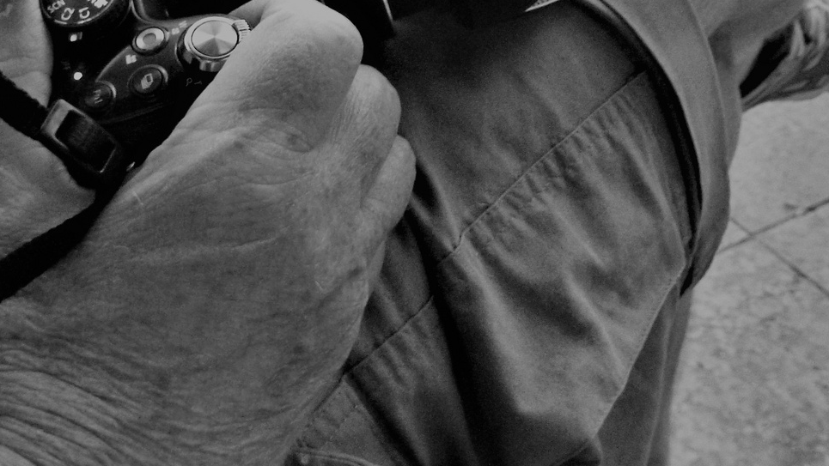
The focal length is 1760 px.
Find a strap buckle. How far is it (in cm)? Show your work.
Pixel: (83, 147)
Edges: (47, 111), (119, 181)
Size in pixels = √((119 − 47)² + (181 − 111)²) = 100 px
Physical size ≈ 2.5 cm
Depth = focal length × physical size / size in pixels = 1760 × 2.5 / 100 = 44.0 cm
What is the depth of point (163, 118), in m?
0.459
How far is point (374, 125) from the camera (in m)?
0.472
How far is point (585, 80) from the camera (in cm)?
53.6
